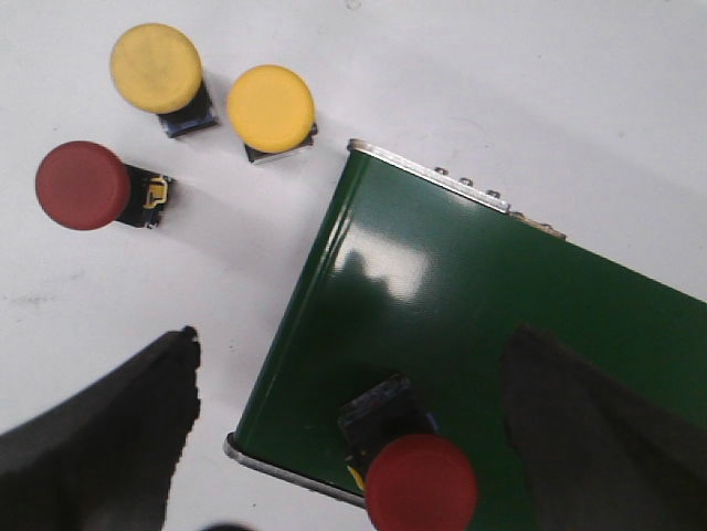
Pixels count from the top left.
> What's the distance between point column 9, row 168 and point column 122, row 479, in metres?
0.277 metres
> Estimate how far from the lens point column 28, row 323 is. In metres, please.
0.305 metres
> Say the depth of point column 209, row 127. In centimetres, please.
31.2 centimetres
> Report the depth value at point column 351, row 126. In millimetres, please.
321 millimetres
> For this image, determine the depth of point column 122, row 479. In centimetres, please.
8.4 centimetres
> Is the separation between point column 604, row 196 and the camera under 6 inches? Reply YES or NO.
NO
